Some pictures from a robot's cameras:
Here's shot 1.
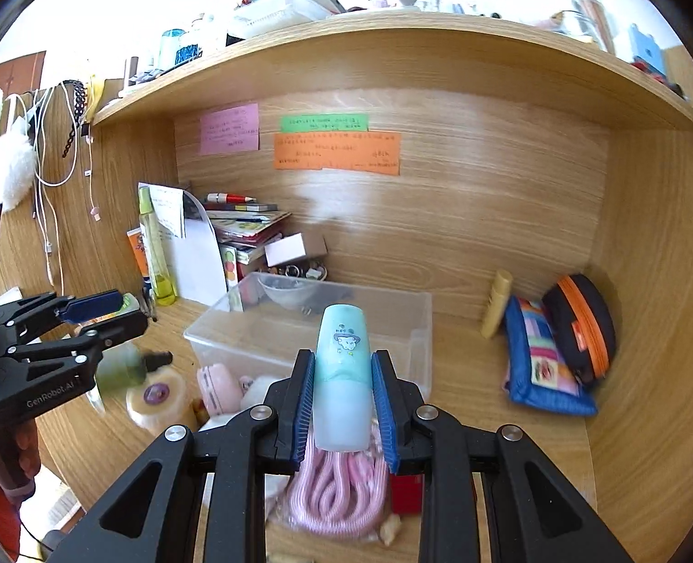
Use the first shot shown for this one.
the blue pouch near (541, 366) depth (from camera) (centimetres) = 24.3
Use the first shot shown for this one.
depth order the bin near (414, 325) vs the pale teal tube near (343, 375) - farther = bin
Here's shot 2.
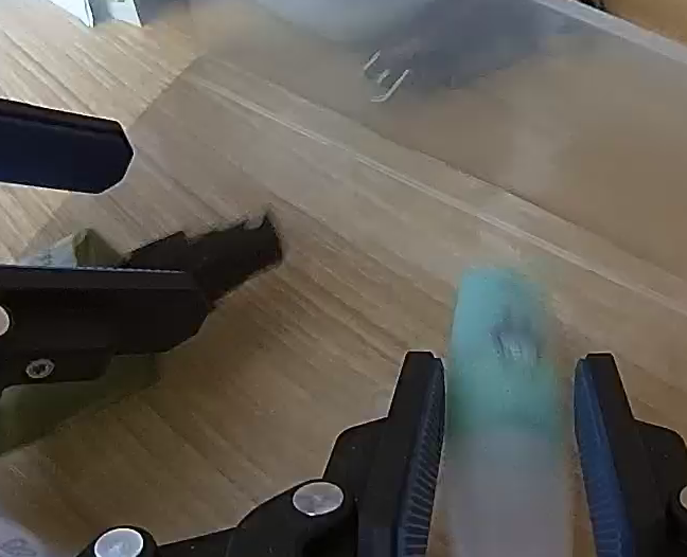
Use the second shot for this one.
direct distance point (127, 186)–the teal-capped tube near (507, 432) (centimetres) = 14.7
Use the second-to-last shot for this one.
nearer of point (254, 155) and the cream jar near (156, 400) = cream jar near (156, 400)
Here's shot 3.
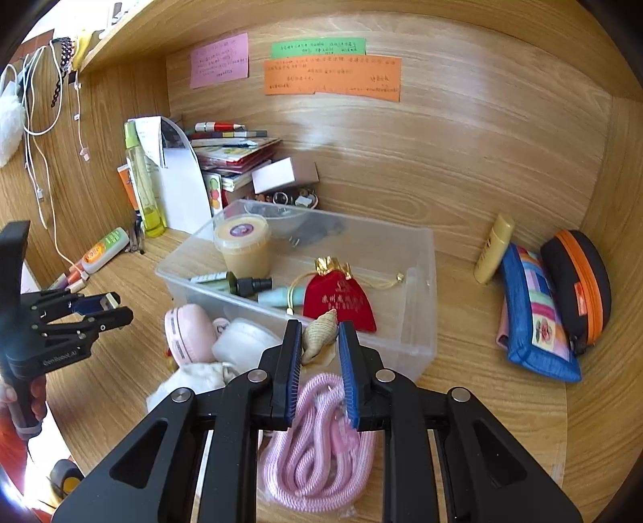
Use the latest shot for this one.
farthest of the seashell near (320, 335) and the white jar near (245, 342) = white jar
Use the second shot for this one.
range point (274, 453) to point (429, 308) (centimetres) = 5.7
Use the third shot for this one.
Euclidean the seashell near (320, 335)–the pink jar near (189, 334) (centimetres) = 12.0
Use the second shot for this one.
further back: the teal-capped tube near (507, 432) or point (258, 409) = point (258, 409)
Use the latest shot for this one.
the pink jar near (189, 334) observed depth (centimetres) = 17.6
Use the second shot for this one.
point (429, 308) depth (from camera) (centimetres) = 17.6
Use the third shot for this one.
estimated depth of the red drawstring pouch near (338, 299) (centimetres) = 24.6
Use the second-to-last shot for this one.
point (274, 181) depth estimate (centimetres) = 20.0
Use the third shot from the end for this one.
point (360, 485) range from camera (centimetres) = 18.4
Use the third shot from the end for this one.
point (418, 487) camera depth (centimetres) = 18.0
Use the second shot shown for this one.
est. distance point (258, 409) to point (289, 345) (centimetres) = 1.9
